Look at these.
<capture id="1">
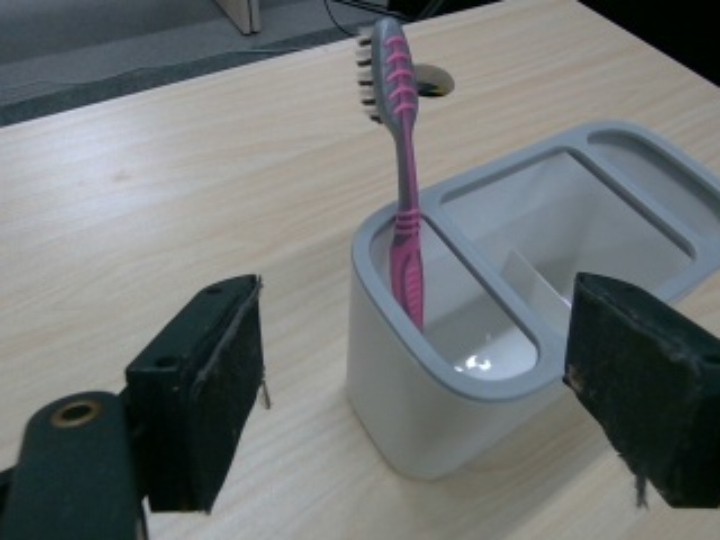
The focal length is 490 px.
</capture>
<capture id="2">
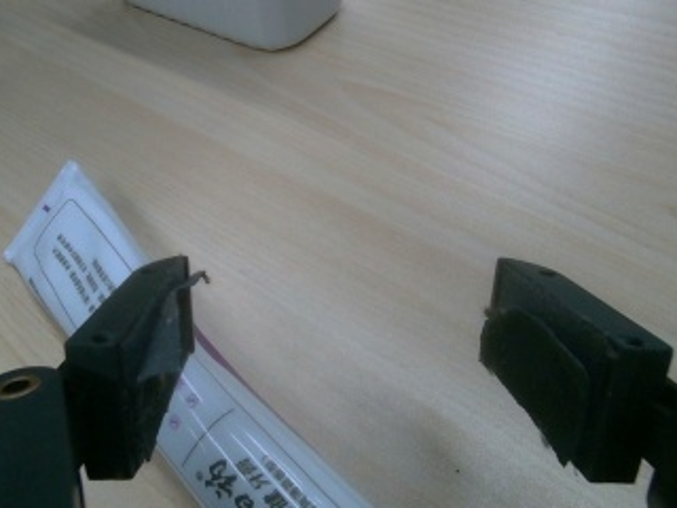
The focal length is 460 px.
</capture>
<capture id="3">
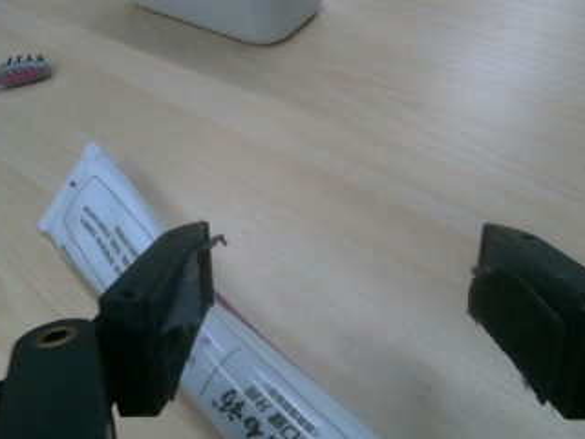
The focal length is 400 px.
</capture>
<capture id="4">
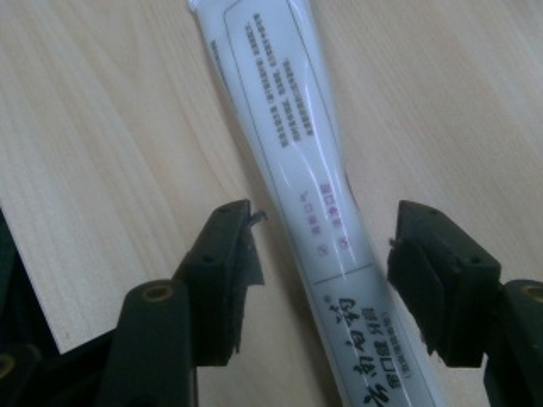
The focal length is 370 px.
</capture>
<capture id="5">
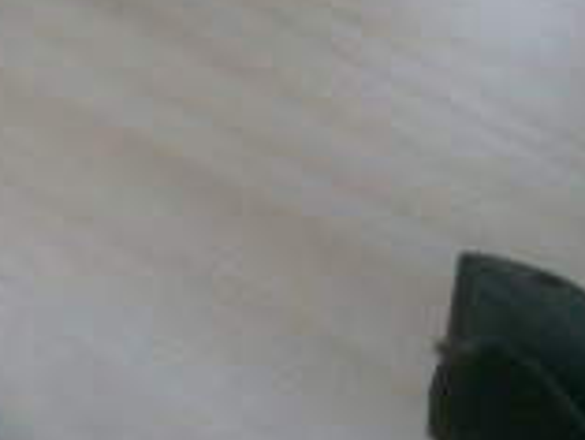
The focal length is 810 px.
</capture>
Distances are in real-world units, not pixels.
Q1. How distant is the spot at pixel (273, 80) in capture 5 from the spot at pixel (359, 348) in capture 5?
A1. 75 mm.

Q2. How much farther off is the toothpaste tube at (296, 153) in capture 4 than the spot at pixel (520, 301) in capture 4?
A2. 54 mm.

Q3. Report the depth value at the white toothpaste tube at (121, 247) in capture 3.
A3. 149 mm.

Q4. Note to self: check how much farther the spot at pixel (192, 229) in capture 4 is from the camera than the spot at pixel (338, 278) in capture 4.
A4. 33 mm.

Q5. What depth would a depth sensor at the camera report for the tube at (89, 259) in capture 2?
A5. 144 mm.

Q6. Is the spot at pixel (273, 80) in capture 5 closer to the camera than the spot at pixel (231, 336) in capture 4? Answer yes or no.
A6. No.

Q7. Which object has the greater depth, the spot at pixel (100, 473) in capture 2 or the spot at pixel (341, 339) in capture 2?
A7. The spot at pixel (341, 339) in capture 2.

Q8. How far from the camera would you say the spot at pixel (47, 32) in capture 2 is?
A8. 269 mm.

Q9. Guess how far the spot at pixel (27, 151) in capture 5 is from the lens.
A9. 185 mm.

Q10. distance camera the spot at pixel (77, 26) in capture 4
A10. 151 mm.

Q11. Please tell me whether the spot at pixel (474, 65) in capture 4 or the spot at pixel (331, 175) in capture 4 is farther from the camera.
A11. The spot at pixel (474, 65) in capture 4.

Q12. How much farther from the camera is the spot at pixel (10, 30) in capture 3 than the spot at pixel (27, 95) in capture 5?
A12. 102 mm.

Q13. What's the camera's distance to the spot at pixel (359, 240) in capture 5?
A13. 180 mm.

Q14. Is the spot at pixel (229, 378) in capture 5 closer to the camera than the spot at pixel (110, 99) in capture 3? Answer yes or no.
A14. Yes.

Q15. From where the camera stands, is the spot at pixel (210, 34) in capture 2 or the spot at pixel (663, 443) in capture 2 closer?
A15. The spot at pixel (663, 443) in capture 2.

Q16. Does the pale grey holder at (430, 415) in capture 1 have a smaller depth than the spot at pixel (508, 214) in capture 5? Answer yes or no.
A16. Yes.

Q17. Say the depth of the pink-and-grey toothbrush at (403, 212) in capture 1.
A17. 165 mm.

